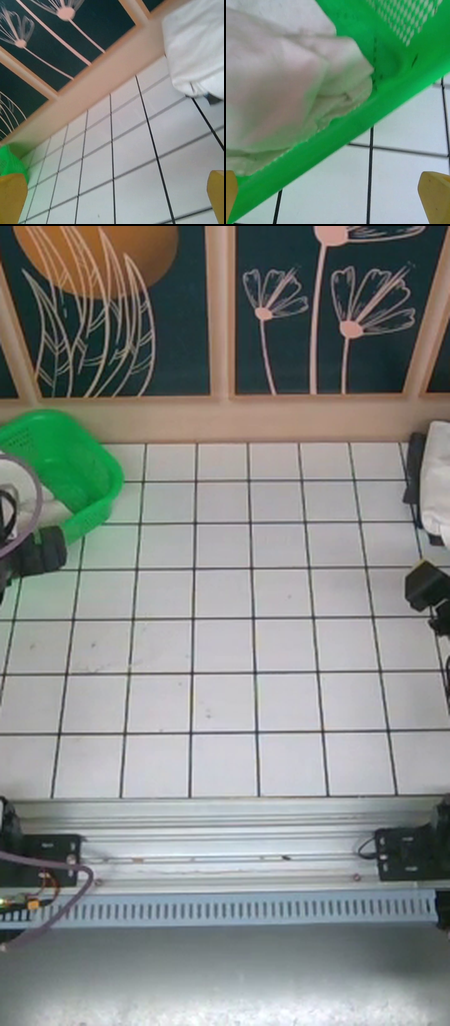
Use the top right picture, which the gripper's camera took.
- sideways + vertical offset from gripper axis to the crumpled t-shirt located at x=246, y=84
- left 0.069 m, up 0.024 m
